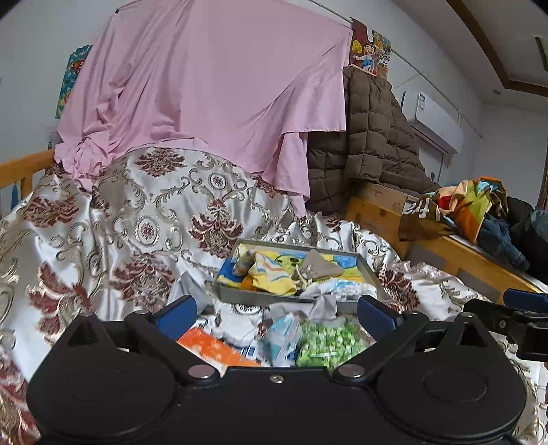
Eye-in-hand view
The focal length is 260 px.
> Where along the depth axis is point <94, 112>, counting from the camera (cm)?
Approximately 78.4 centimeters.
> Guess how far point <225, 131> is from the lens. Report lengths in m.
Approximately 1.057 meters.
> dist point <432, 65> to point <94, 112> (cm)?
Approximately 236.3 centimeters.
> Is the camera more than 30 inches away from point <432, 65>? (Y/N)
Y.
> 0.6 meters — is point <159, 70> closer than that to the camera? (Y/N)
N.
